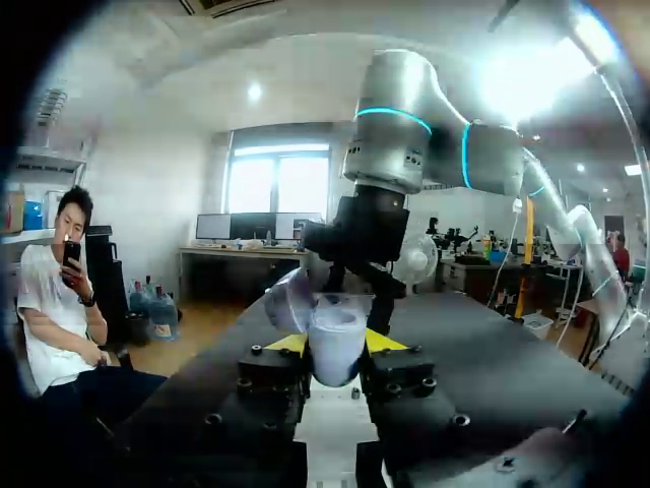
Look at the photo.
[INFO] the surface at x=328, y=200-the surface at x=471, y=271 closer to camera: the surface at x=471, y=271
[INFO] closest between the surface at x=394, y=117 and the surface at x=179, y=111: the surface at x=394, y=117
[INFO] viewer distance to the surface at x=492, y=380: 0.20 metres
[INFO] camera distance the surface at x=178, y=236 minus the surface at x=155, y=305: 0.94 metres
[INFO] 3D distance between the surface at x=179, y=111 and the surface at x=155, y=305: 2.37 metres
[INFO] Euclidean the surface at x=492, y=380–the surface at x=178, y=236: 3.01 metres
